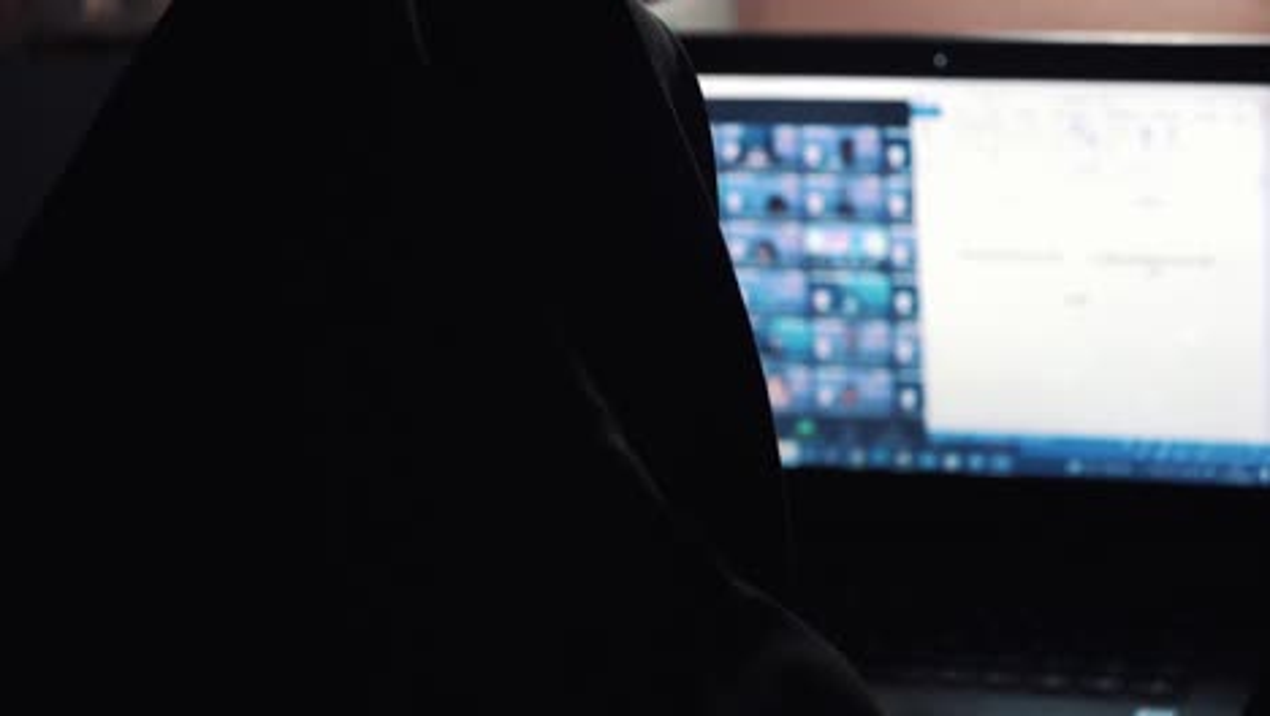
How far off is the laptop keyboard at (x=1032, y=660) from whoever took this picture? 163.7 cm.
